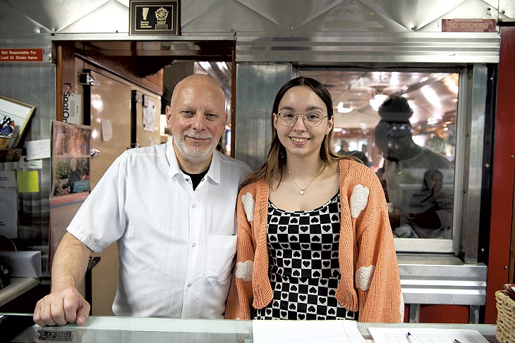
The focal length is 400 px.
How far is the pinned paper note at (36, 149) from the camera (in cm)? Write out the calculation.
Edges: (25, 149), (51, 149)
Actual size ≈ 15.8 cm
Size in pixels = 51 - 25 = 26 px
Distance = focal length × actual size / size in pixels = 400 × 15.8 / 26 = 243.1 cm
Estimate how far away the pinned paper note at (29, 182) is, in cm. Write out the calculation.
Edges: (28, 170), (28, 193)
Actual size ≈ 14.4 cm
Size in pixels = 193 - 170 = 23 px
Distance = focal length × actual size / size in pixels = 400 × 14.4 / 23 = 250.4 cm
